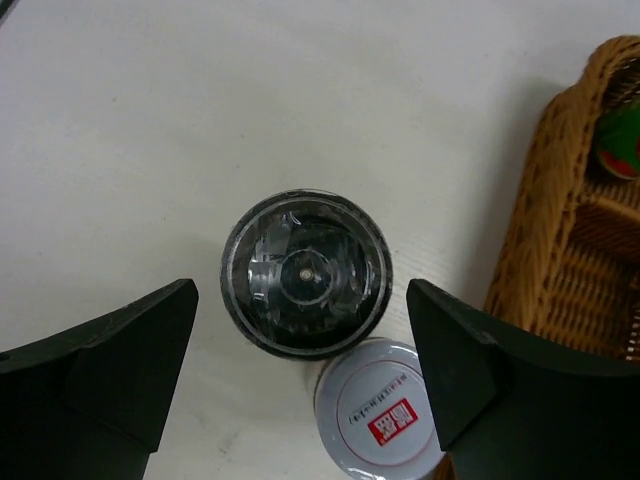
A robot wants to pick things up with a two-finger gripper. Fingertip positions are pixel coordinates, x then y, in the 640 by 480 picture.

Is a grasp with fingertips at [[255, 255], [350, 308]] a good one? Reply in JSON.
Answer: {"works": false, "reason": "too_narrow"}

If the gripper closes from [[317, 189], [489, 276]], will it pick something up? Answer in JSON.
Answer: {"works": false, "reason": "slips"}

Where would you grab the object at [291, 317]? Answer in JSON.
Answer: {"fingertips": [[216, 231], [389, 331]]}

